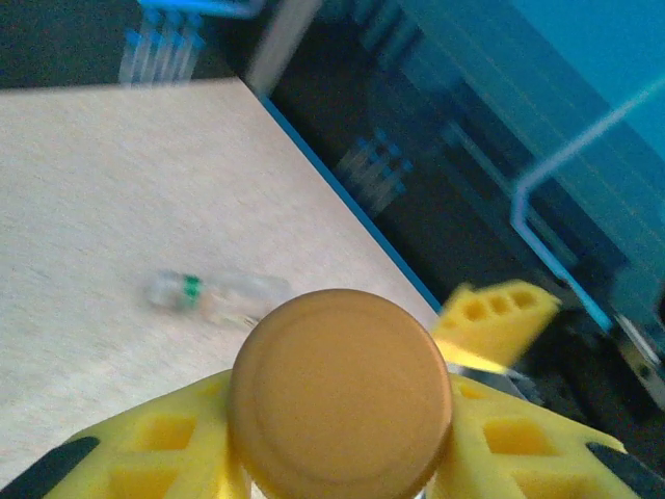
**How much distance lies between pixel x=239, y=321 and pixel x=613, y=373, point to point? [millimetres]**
395

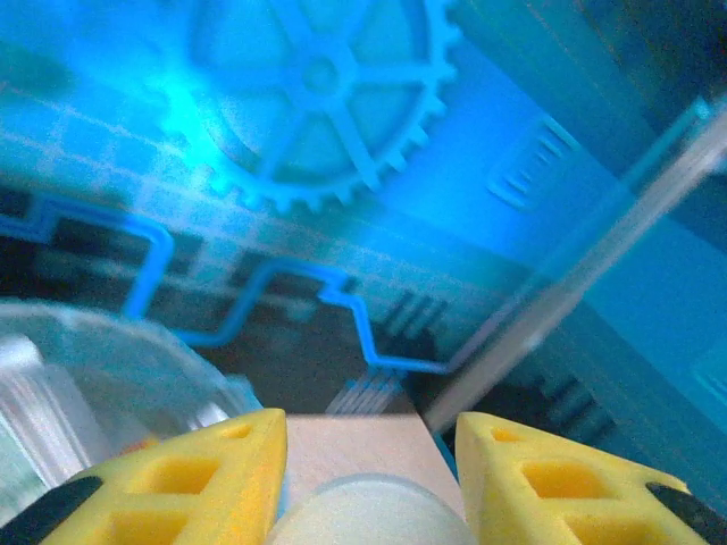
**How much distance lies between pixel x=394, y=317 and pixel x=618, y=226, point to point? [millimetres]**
419

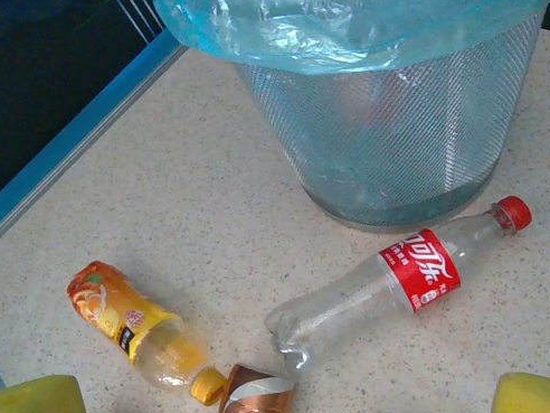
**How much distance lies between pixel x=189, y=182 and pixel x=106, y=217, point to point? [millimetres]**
121

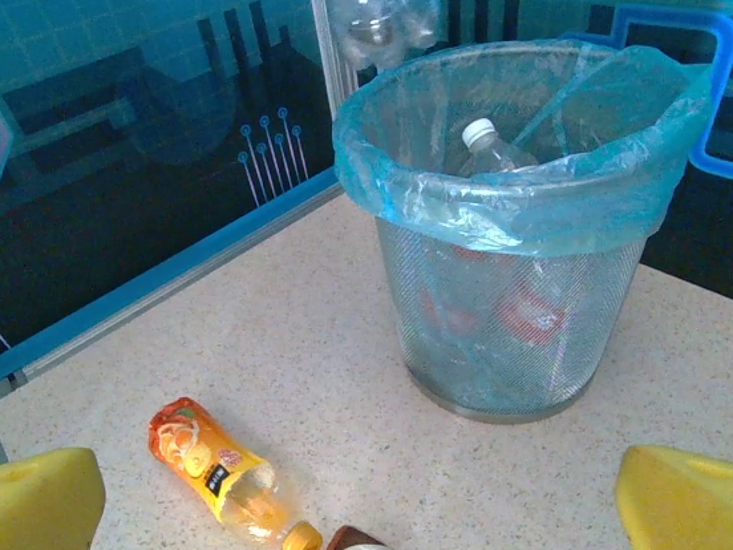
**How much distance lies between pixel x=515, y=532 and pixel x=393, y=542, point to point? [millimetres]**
103

